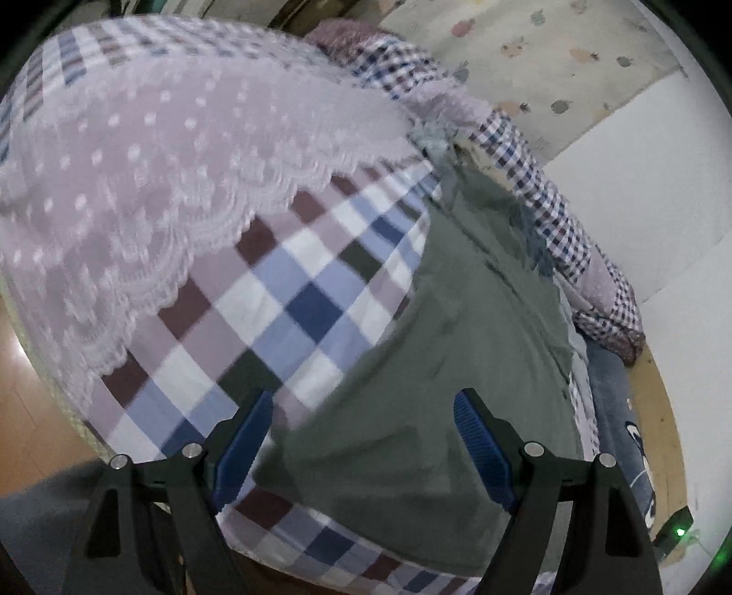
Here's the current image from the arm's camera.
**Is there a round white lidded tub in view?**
no

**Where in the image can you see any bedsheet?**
<275, 298>

